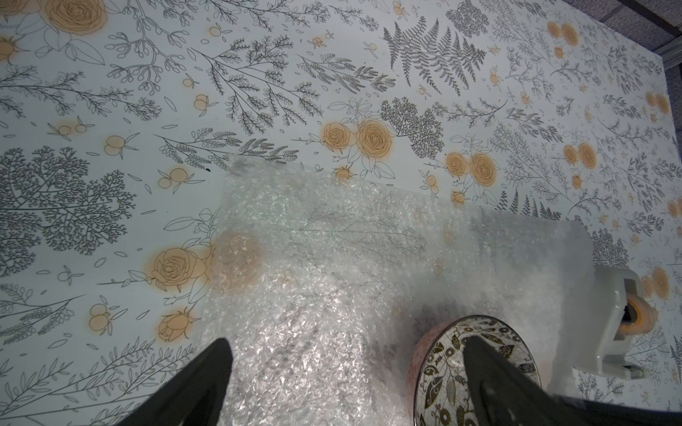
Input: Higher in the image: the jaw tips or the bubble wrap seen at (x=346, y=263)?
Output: the bubble wrap seen at (x=346, y=263)
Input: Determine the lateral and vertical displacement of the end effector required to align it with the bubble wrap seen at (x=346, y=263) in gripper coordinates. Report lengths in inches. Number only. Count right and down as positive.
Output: (0.1, 2.1)
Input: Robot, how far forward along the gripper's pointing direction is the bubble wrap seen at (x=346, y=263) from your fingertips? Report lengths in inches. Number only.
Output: 4.5
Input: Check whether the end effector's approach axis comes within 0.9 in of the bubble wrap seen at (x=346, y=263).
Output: no
